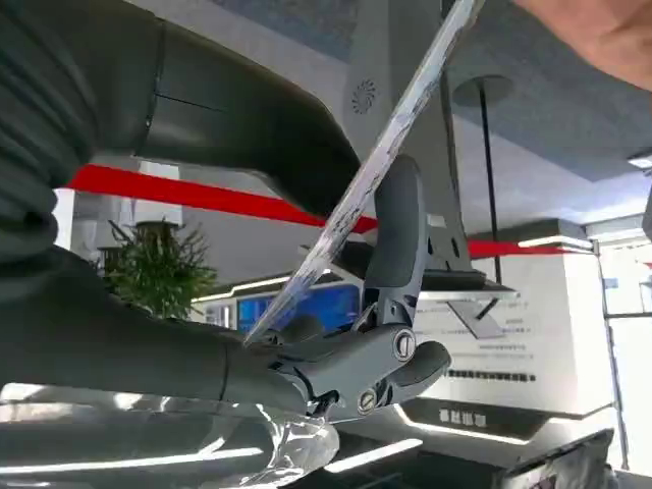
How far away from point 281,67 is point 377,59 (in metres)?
0.900

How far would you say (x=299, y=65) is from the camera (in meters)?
1.917

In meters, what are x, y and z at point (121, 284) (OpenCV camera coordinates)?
(-1.194, 0.238, 2.674)

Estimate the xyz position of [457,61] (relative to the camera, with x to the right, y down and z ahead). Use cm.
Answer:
(57.4, -79.3, 187.1)

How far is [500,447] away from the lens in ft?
14.728

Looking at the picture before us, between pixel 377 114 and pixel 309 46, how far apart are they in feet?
2.803

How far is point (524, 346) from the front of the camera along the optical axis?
4.493 metres

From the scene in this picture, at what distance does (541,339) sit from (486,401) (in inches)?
36.98

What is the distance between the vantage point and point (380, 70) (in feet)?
3.678

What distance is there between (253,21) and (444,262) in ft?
3.967

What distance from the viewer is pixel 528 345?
4464 millimetres

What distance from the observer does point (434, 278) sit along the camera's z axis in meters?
0.929

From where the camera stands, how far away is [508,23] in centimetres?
164.8

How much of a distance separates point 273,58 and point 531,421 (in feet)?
14.144

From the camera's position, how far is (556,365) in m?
4.267

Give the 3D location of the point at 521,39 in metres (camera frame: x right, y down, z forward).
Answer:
(0.794, -0.836, 1.732)

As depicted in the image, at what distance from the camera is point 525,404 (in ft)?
14.577

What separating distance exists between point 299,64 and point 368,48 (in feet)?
2.688
